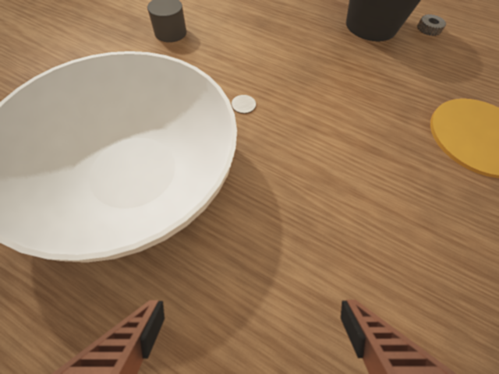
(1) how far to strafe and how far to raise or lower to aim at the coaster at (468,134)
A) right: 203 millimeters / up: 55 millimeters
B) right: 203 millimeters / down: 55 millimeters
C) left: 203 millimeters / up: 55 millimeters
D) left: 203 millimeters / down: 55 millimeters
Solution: A) right: 203 millimeters / up: 55 millimeters
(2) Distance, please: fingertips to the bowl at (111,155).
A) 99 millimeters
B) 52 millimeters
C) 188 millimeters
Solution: C) 188 millimeters
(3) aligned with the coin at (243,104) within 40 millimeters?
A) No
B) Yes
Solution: A) No
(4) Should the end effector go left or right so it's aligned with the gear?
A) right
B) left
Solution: A) right
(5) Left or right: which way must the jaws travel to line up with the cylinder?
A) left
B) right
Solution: A) left
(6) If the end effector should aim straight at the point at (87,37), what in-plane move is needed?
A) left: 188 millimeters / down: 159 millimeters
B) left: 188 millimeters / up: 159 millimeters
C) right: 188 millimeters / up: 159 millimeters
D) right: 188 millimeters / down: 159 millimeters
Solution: B) left: 188 millimeters / up: 159 millimeters
